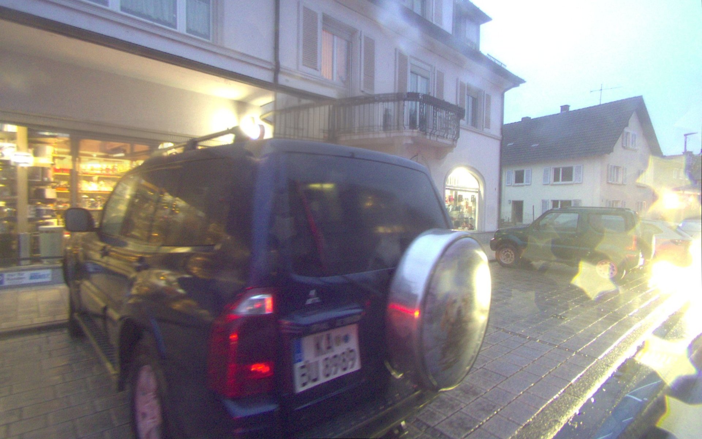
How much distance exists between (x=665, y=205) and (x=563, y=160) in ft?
37.9

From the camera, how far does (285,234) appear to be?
2391 millimetres

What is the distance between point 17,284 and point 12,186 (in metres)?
1.65

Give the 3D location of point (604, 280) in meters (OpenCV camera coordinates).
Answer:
(5.94, 1.45, 8.35)

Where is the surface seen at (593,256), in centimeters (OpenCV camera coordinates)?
(595, 95, 874)

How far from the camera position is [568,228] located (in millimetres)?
8952

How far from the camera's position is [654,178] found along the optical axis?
29.5 metres

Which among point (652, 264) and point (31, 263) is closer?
point (31, 263)

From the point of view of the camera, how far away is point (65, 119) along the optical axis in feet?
19.6

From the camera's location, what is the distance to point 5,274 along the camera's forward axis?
5.42 m

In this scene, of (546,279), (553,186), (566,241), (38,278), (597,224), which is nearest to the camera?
(38,278)

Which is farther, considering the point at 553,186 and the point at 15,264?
the point at 553,186

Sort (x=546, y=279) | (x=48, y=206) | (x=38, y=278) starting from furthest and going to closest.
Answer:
(x=546, y=279), (x=48, y=206), (x=38, y=278)

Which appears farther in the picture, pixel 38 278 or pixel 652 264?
pixel 652 264

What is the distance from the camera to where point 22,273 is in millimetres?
5554

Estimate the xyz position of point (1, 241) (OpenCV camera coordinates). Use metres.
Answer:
(-5.42, 0.39, 5.70)

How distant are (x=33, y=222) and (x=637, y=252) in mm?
11995

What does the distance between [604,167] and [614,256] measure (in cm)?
2119

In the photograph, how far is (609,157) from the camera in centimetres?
2564

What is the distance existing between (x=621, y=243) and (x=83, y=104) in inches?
436

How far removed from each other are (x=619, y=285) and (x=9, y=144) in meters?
12.0

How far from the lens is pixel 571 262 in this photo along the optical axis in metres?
8.99

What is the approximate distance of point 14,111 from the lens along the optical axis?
18.1 feet
